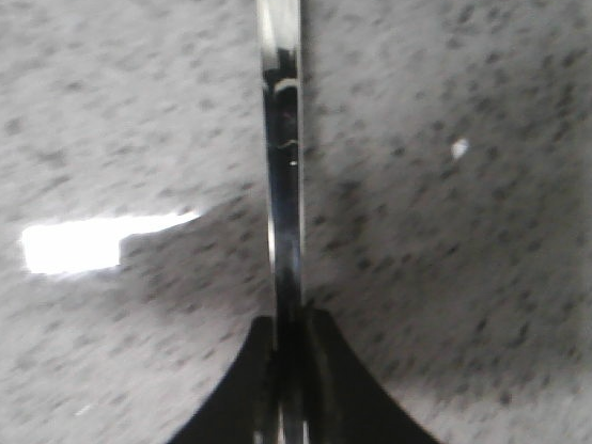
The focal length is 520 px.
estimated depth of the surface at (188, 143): 0.11 m.
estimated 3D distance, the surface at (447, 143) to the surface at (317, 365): 0.05 m.
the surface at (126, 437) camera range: 0.14 m.
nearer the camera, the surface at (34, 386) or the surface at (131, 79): The surface at (131, 79).
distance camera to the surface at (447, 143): 0.11 m.
